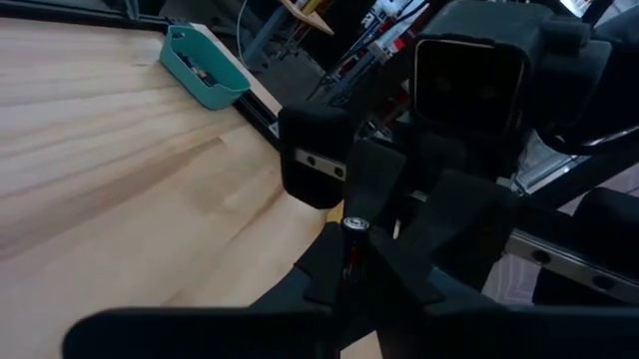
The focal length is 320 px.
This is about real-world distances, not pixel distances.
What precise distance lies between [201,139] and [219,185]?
9.2 centimetres

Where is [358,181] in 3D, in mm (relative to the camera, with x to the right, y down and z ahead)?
(17, -1, 147)

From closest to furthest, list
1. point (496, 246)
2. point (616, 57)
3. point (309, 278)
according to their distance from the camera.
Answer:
point (309, 278) → point (496, 246) → point (616, 57)

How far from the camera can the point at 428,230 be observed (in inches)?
4.93

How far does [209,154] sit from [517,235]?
453 mm

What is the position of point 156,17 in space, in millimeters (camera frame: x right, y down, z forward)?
(-317, -317, 612)

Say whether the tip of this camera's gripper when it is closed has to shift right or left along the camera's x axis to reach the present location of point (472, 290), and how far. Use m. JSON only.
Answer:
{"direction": "right", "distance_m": 0.019}

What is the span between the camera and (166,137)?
0.458 metres

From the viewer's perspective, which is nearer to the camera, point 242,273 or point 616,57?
point 616,57

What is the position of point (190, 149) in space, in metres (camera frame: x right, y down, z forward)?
(-0.195, -0.051, 0.479)

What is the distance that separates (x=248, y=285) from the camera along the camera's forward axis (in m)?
0.399

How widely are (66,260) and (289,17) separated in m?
2.845

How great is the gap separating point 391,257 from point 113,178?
377 millimetres

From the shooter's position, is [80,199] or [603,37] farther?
[80,199]

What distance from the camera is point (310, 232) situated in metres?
0.561

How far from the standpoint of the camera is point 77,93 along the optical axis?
396 mm

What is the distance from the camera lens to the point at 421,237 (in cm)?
12.4

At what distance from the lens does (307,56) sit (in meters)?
3.612

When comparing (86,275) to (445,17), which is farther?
(86,275)

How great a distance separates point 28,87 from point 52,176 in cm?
12.3

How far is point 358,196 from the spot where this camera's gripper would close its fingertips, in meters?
0.036

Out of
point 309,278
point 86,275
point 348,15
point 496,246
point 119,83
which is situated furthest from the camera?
point 348,15

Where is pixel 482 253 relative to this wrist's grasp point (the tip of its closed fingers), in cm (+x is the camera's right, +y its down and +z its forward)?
(5.4, 0.9, 1.9)

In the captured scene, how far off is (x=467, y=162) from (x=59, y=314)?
0.315 meters

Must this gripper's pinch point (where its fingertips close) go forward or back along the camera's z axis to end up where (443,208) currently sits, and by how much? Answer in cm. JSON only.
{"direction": "forward", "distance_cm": 1.8}

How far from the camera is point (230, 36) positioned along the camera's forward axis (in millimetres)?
2878

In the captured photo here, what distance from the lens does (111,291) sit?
11.33 inches
